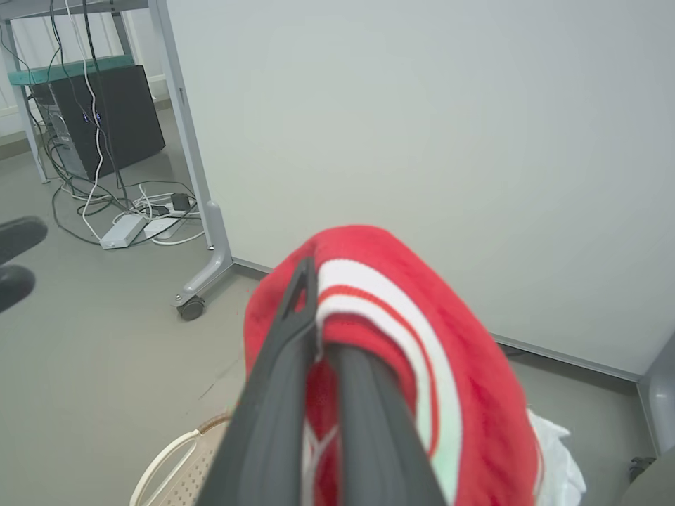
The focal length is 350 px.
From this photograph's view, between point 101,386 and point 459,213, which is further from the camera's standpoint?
point 101,386

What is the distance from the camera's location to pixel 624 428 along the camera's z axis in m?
0.619

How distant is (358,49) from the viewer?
0.528 meters

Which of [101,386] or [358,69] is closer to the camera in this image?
[358,69]

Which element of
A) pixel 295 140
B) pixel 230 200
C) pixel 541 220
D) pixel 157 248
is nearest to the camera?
pixel 541 220

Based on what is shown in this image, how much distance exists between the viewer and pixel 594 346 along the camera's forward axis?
0.625 meters

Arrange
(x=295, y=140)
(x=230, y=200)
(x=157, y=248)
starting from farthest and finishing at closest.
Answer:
(x=157, y=248)
(x=230, y=200)
(x=295, y=140)

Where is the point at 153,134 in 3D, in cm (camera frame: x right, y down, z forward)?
(-110.8, -71.4, 199.9)

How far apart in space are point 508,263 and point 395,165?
0.865 feet

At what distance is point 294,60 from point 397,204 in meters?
0.308

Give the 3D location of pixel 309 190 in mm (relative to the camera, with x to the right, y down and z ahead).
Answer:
(-59, -131, 711)

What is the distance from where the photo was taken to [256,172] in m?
0.746

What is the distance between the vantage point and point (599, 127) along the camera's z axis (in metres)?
0.453

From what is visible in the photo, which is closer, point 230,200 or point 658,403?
point 658,403

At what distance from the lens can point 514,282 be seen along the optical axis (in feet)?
2.051

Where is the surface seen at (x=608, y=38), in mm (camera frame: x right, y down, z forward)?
(325, -258, 401)

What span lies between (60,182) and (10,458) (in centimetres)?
153.9

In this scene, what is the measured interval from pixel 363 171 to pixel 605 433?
2.131 feet

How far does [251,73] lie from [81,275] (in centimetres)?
84.6

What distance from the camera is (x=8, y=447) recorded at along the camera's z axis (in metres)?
0.588

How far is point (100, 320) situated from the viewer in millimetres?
860

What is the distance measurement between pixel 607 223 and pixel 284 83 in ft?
1.870

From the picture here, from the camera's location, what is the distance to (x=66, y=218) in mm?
1329
